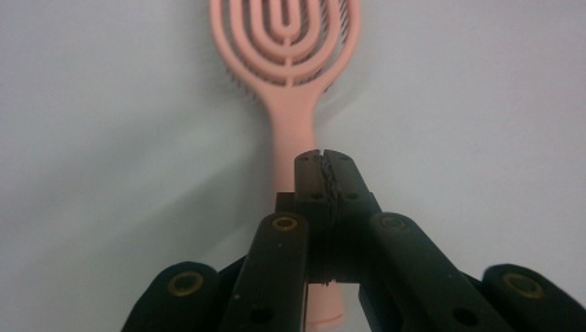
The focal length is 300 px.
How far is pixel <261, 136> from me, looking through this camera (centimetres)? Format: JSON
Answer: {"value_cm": 16.7}
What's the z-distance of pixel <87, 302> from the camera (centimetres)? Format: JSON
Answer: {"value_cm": 14.6}
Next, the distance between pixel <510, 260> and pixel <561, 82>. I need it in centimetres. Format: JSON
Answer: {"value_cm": 11.7}
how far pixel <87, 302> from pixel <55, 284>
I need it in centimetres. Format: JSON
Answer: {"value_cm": 1.8}
